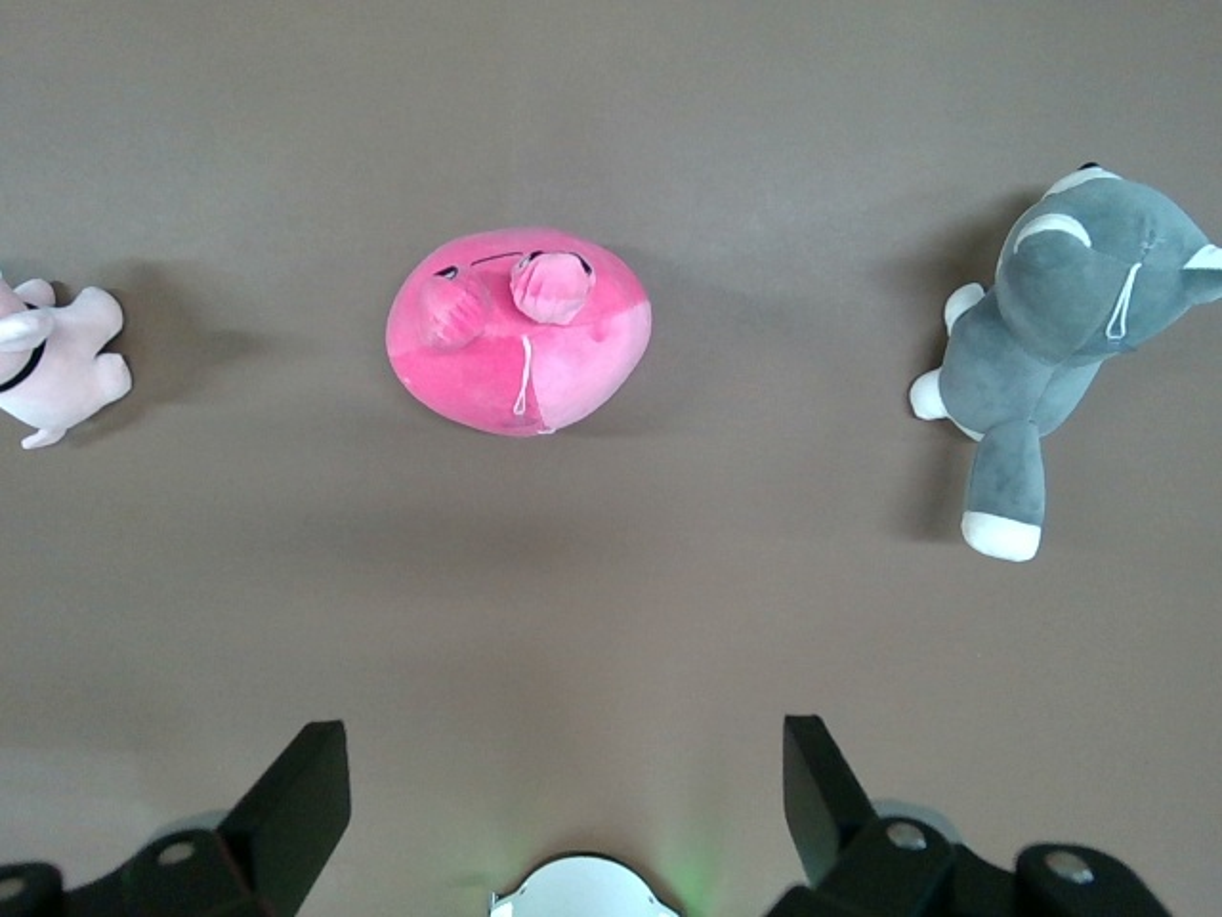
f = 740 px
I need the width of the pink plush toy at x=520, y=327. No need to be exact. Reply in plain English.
Around 17 cm across.
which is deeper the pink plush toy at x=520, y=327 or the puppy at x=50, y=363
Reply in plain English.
the puppy
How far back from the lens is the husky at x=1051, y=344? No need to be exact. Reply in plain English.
48 cm from the camera.
